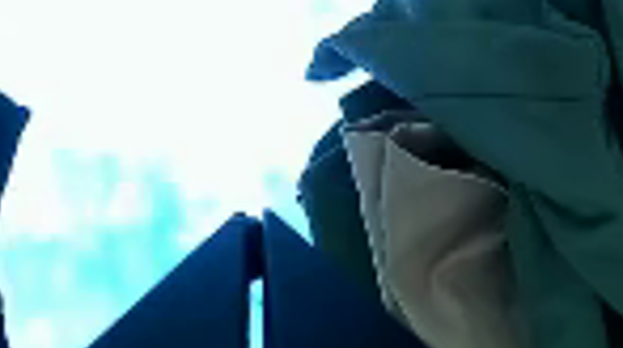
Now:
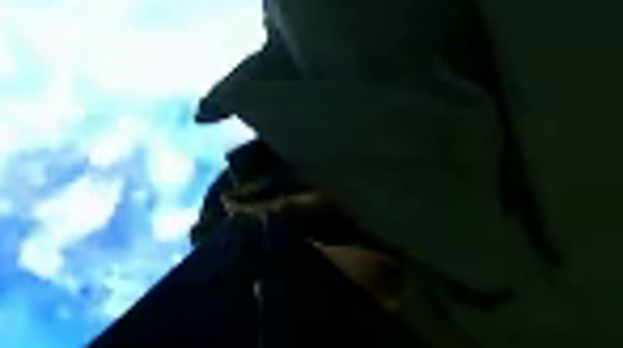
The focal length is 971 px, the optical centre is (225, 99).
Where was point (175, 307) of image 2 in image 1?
on the gripper
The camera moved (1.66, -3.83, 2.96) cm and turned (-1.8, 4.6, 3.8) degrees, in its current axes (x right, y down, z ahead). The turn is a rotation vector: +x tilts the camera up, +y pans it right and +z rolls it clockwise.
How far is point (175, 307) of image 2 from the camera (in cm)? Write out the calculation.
In image 1: it moves with the camera, so can't triangulate
Estimated depth ~ 12.1 cm
